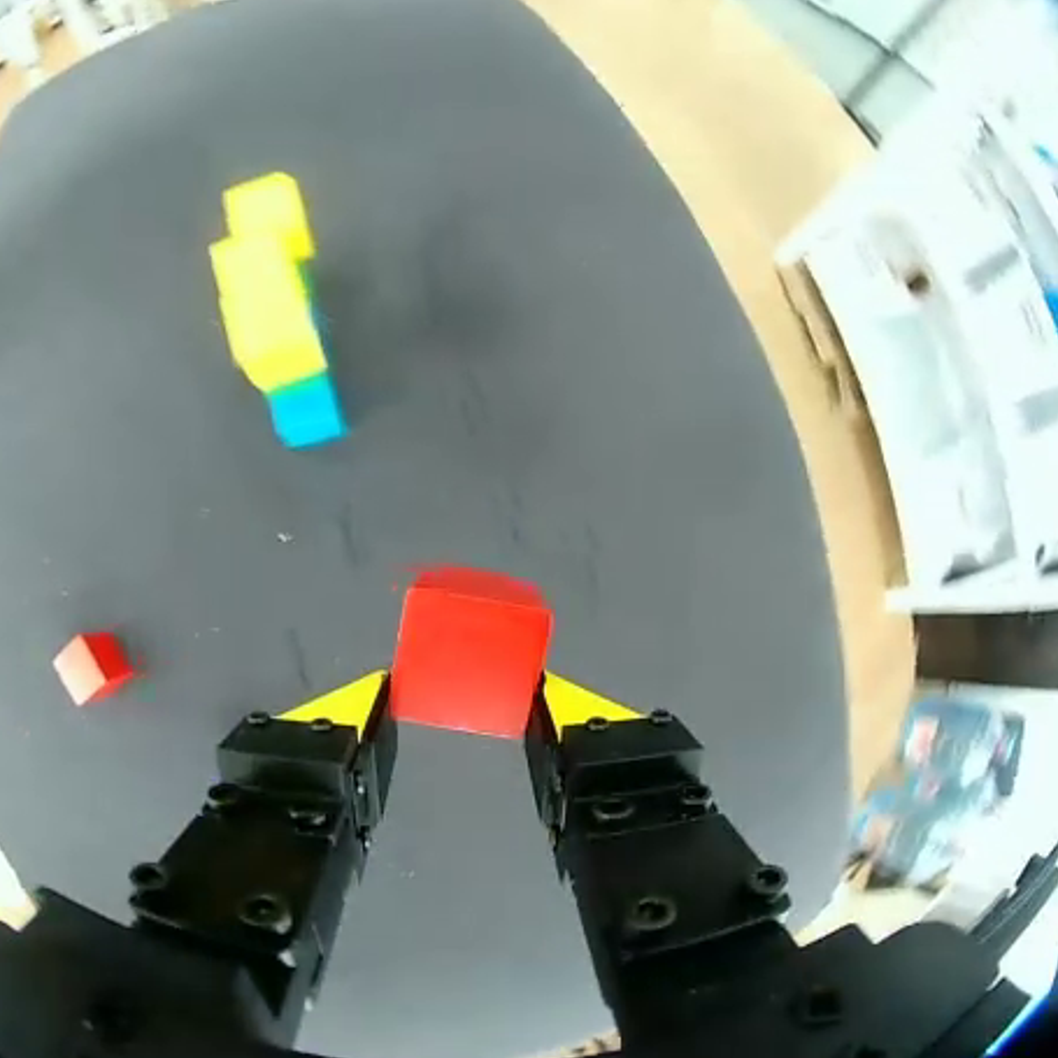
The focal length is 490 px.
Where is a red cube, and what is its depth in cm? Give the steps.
Pixel: (475, 626)
Opposite edges: (399, 637), (543, 665)
Span in the image = √((543 - 399)² + (665 - 637)²) = 147 px
Physical span ≈ 2.9 cm
Depth = focal length × physical span / span in the image = 490 × 2.9 / 147 = 9.7 cm
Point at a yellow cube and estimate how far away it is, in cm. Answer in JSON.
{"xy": [263, 203], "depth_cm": 17.6}
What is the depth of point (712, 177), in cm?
121.6
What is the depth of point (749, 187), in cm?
123.2
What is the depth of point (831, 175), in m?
1.326
